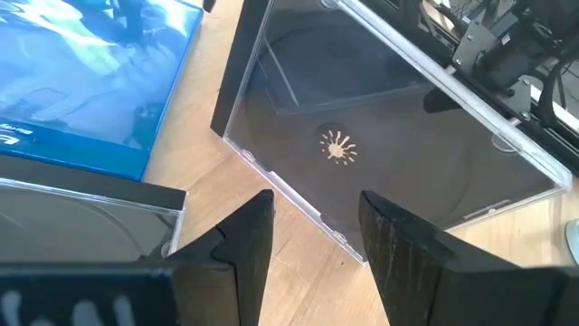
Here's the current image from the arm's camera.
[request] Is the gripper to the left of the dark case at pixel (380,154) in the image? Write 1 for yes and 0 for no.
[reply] 1
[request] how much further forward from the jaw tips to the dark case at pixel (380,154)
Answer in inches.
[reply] Along the gripper's pointing direction, the dark case at pixel (380,154) lies ahead of the fingertips by 1.4 in.
